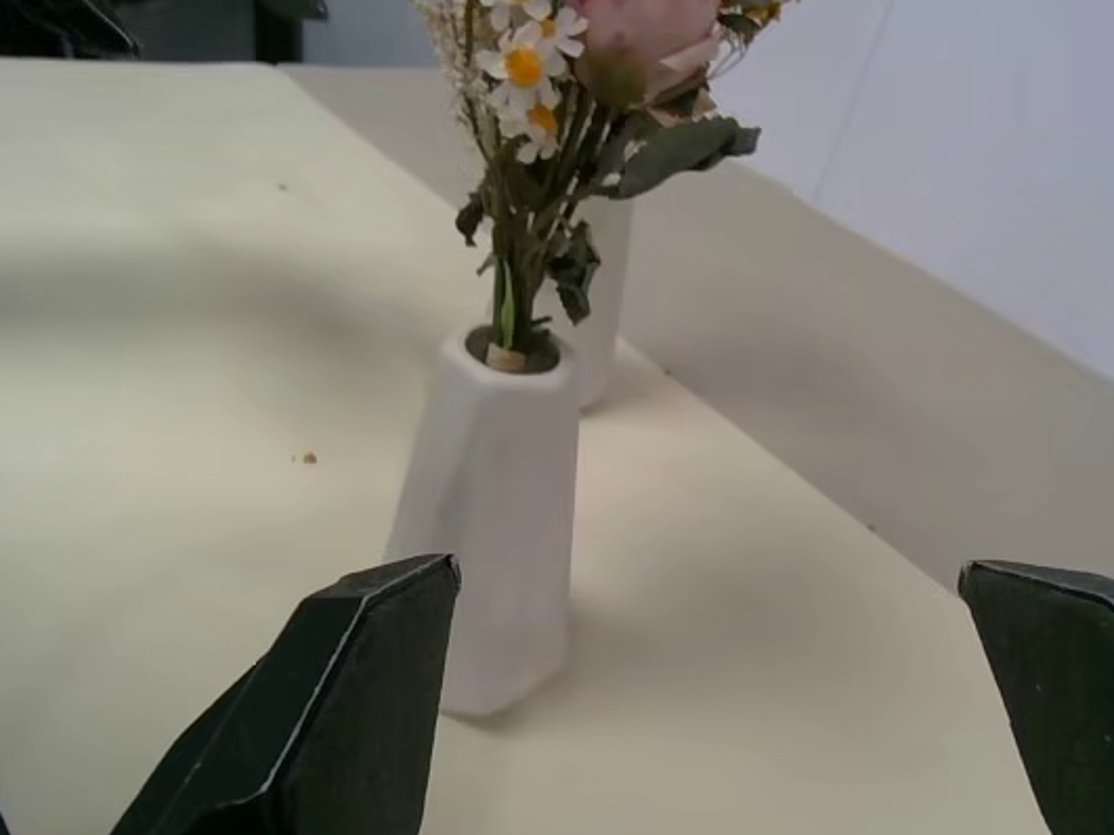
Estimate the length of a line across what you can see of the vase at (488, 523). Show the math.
True span: about 5.6 cm
Endpoints: (394, 519), (570, 528)
Span in pixels = sqrt((570 - 394)^2 + (528 - 519)^2) = 176 px
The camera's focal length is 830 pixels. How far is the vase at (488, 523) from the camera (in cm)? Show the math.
Distance from the camera = focal length * true span / span in pixels = 830 * 5.6 / 176 = 26.4 cm
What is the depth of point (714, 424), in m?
0.483
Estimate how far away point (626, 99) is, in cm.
20.2
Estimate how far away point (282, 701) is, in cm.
6.4
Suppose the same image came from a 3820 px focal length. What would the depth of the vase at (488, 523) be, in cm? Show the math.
Distance from the camera = focal length * true span / span in pixels = 3820 * 5.6 / 176 = 121.5 cm
